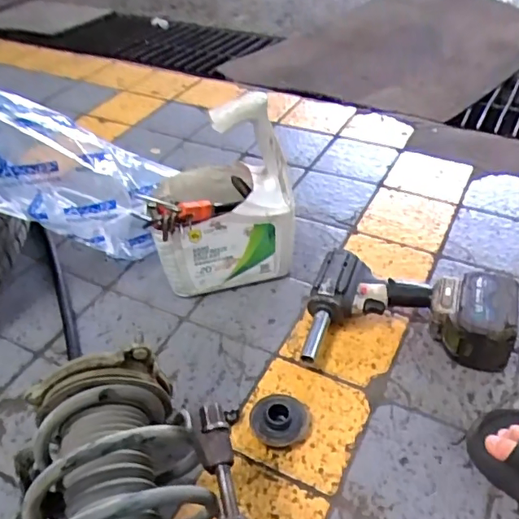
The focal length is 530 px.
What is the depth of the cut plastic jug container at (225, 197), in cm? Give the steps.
Edge pixels: (224, 103), (224, 290)
True size ≈ 28.8 cm
Apparent size = 290 − 103 = 187 px
Distance from the camera = focal length × true size ÷ apparent size = 530 × 28.8 ÷ 187 = 81.6 cm
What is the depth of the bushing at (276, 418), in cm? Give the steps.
Edge pixels: (249, 421), (311, 421)
True size ≈ 7.8 cm
Apparent size = 311 − 249 = 62 px
Distance from the camera = focal length × true size ÷ apparent size = 530 × 7.8 ÷ 62 = 66.7 cm
